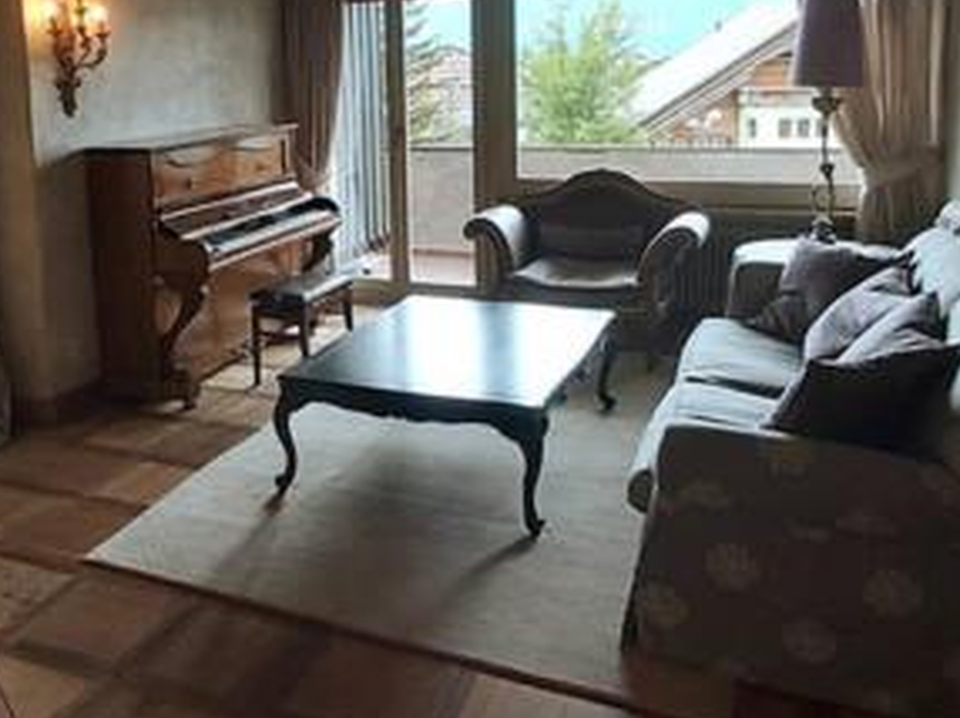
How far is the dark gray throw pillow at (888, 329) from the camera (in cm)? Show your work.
Opposite edges: (837, 358), (940, 329)
True size ~ 30.8 cm
Size in the image = sqrt((940 - 837)**2 + (358 - 329)**2) = 107 px
Focal length ~ 1020 px
Depth = focal length * true size / size in the image = 1020 * 30.8 / 107 = 293.6 cm
